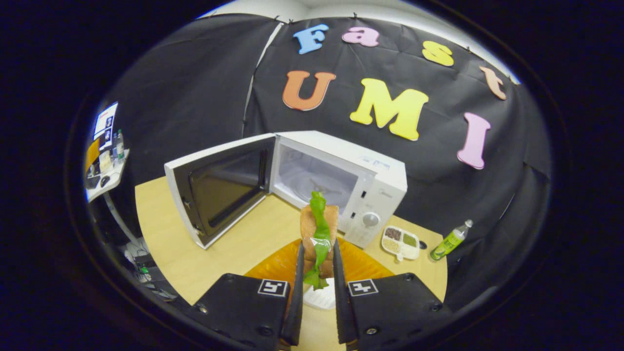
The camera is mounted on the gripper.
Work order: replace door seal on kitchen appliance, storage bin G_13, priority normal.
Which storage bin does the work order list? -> Bin G_13
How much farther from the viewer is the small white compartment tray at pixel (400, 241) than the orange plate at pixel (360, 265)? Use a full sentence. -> From the camera, the small white compartment tray at pixel (400, 241) is more distant than the orange plate at pixel (360, 265) by 35.9 cm.
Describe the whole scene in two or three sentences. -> A fisheye view shows a two-fingered gripper in front of a white microwave, with a green leafy item between its fingers. A small white compartment tray and a green bottle are to the right. Colourful letters spelling "Fast UMI" hang on a black cloth backdrop.
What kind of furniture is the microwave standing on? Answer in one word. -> Table
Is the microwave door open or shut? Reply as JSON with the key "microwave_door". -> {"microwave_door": "open"}
